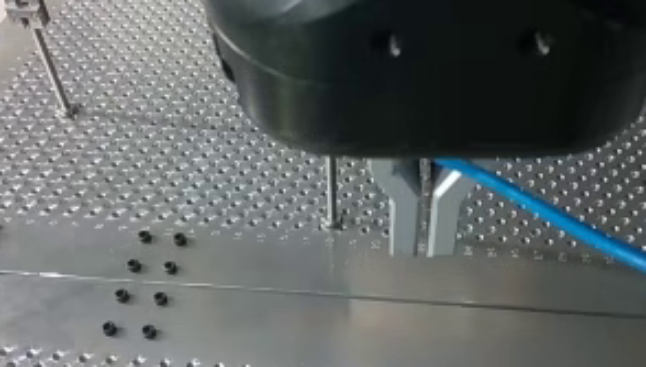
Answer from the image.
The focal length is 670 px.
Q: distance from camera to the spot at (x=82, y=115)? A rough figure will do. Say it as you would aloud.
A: twenty-eight inches
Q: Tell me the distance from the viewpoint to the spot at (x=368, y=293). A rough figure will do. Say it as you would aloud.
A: twenty-one inches
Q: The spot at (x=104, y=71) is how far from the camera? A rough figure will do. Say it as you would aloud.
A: twenty-nine inches
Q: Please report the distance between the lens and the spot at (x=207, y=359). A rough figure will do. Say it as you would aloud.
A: twenty inches
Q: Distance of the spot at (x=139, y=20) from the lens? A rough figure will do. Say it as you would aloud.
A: thirty-two inches
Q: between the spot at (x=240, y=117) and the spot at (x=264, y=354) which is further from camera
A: the spot at (x=240, y=117)
